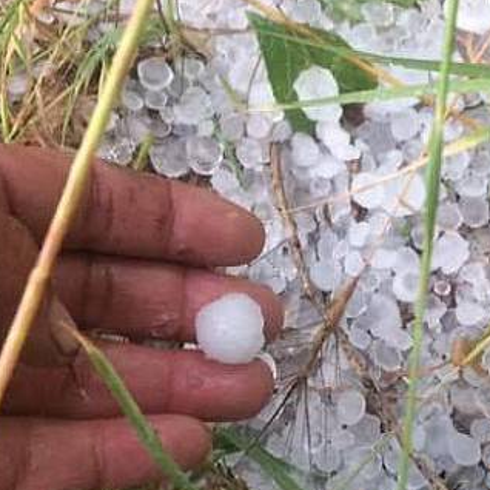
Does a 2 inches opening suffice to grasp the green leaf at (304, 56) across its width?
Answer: Yep
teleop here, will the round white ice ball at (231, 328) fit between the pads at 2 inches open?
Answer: Yep
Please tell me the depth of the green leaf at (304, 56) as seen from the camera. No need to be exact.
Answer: 20 inches
